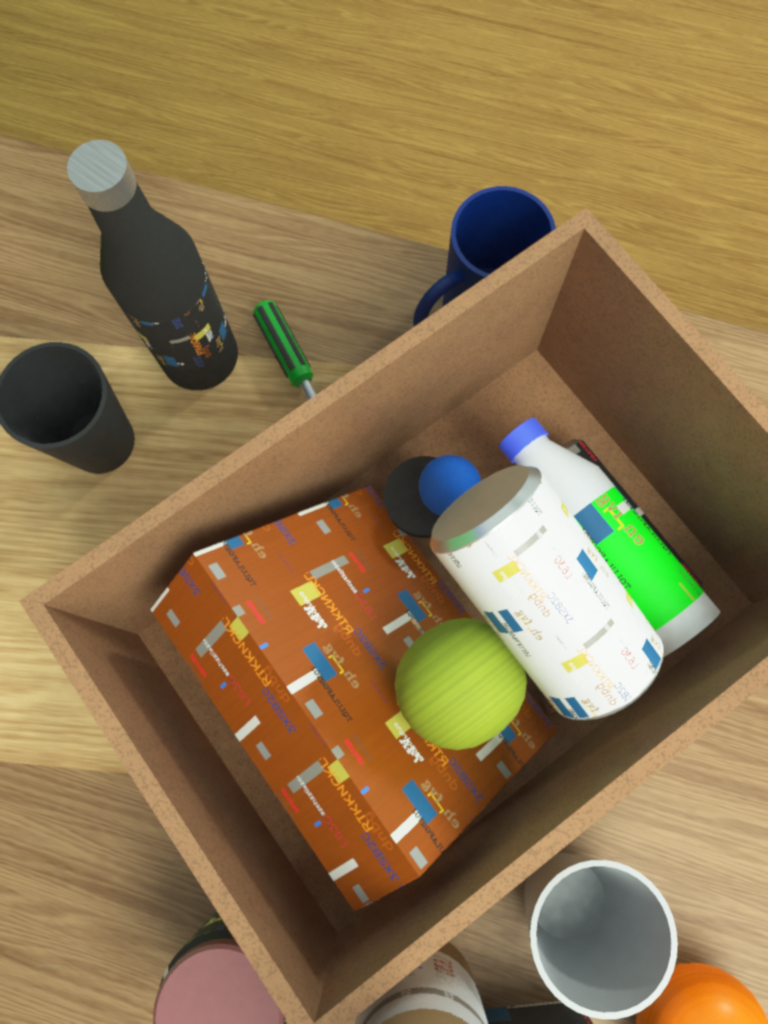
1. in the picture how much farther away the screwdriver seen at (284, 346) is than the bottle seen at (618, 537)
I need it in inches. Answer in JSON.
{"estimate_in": 4.8}
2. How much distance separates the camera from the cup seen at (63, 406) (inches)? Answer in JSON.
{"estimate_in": 24.2}
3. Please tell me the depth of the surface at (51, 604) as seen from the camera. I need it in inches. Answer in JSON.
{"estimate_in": 17.6}
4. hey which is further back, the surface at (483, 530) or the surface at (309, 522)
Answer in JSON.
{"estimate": "surface at (309, 522)"}
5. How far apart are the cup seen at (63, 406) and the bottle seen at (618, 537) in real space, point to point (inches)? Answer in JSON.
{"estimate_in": 15.6}
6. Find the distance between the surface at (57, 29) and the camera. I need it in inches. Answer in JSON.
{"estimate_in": 72.9}
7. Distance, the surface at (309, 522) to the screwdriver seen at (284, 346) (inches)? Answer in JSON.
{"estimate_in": 6.8}
